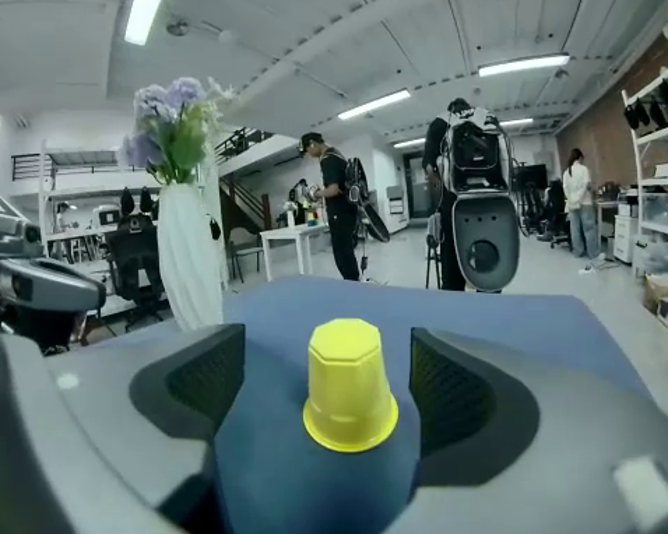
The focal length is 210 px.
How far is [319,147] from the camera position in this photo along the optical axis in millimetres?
1778

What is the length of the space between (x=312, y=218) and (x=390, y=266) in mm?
1443

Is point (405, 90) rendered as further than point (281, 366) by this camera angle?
Yes

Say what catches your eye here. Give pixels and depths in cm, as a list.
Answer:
- yellow cup (350,392): 12.7 cm

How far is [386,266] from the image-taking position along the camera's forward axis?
316.2 cm

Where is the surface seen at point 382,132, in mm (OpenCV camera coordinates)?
(1265, -3355, 4575)

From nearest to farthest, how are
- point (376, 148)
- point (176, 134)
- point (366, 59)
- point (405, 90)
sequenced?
point (176, 134), point (366, 59), point (405, 90), point (376, 148)

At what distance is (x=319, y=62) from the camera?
1917 mm

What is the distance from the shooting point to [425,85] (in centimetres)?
257.4

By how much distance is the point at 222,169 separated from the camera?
5.100 metres

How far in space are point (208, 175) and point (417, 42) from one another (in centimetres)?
324.0

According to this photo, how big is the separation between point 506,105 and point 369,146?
3.324m

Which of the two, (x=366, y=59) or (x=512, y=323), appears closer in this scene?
(x=512, y=323)

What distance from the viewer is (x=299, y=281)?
0.497 meters

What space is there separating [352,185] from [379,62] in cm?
200.8

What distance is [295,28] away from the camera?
1304 millimetres

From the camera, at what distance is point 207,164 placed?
94.19 inches

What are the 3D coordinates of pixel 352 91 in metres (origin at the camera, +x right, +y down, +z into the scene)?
(0.345, -2.871, 2.746)
